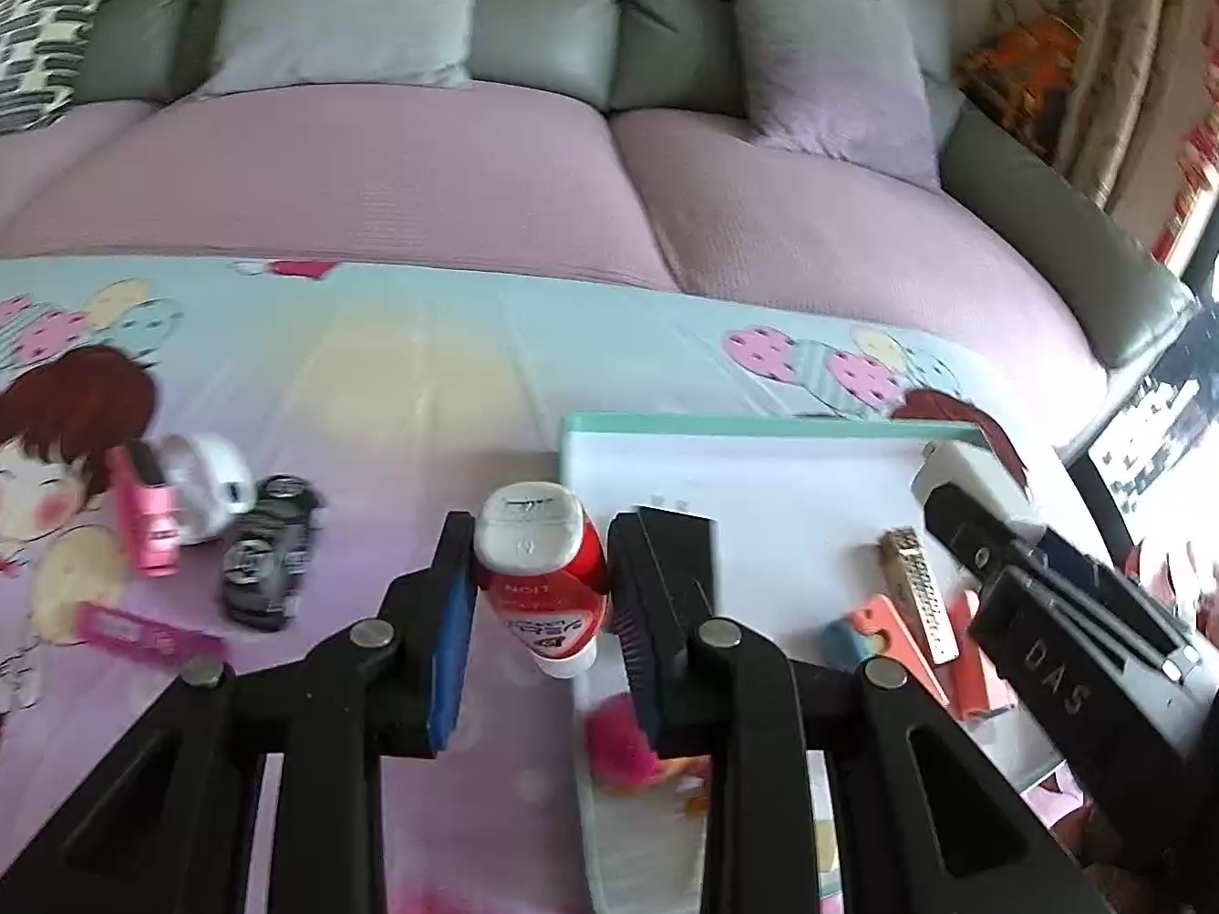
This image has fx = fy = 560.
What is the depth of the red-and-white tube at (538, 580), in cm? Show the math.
True span ≈ 2.4 cm
Opposite edges: (483, 590), (605, 570)
Span in pixels = sqrt((605 - 483)^2 + (590 - 570)^2) = 124 px
Distance = focal length * true span / span in pixels = 560 * 2.4 / 124 = 10.8 cm
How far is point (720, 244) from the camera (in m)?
0.510
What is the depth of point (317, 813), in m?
0.045
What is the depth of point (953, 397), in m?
0.361
